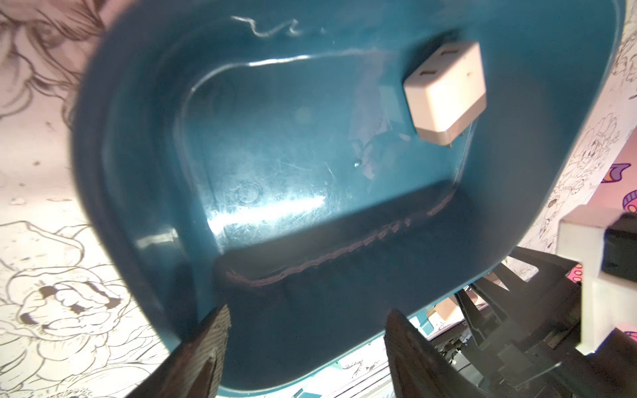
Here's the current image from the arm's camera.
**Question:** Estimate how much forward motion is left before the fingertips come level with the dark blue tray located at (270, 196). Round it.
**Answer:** Still 0.06m.

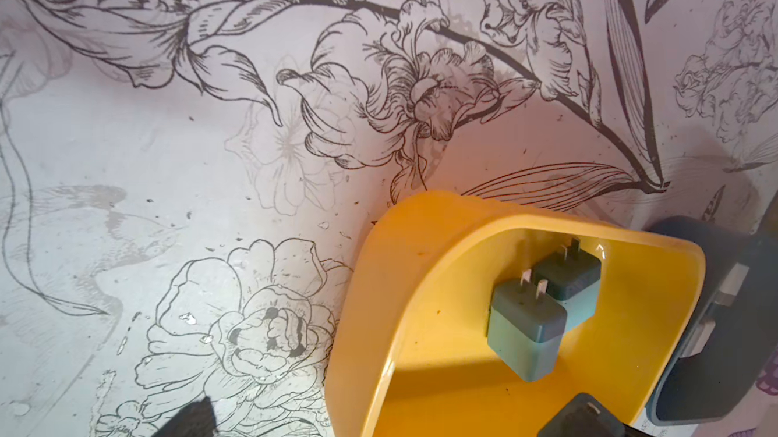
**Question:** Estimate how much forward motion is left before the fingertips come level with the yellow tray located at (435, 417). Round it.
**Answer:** Still 0.11m.

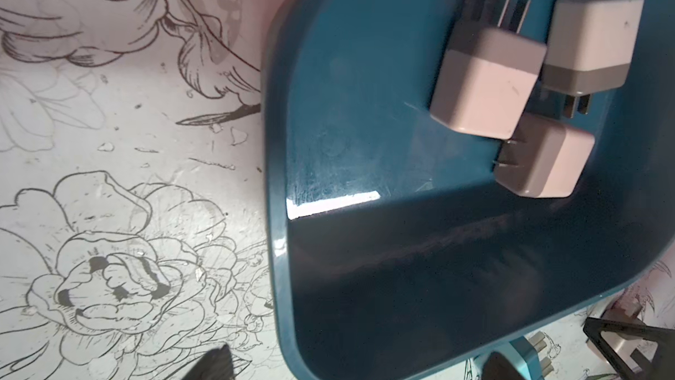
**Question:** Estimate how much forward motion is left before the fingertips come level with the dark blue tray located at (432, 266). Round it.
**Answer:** Still 0.10m.

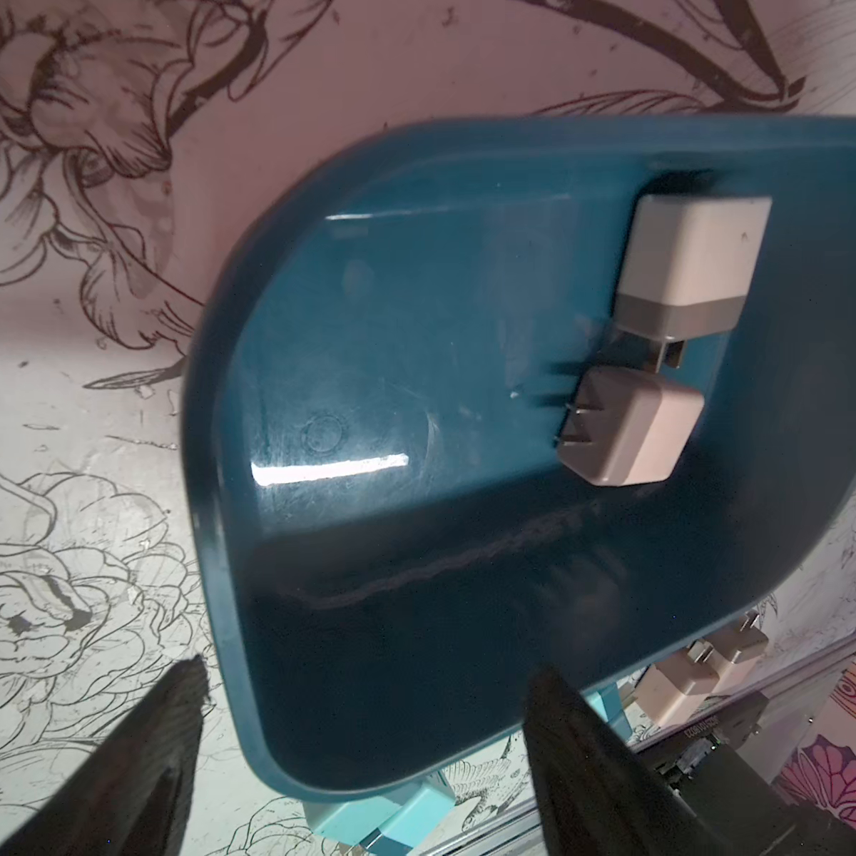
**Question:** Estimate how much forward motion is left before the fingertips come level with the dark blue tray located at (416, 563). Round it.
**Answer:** Still 0.09m.

